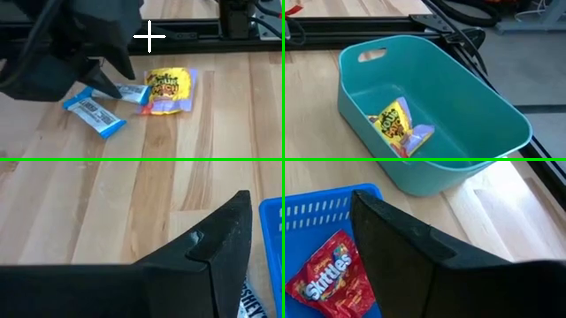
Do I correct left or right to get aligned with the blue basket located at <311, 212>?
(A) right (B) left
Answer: (A) right
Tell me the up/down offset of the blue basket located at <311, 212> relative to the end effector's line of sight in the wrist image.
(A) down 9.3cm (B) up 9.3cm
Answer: (A) down 9.3cm
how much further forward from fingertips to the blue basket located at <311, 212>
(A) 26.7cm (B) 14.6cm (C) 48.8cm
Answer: (B) 14.6cm
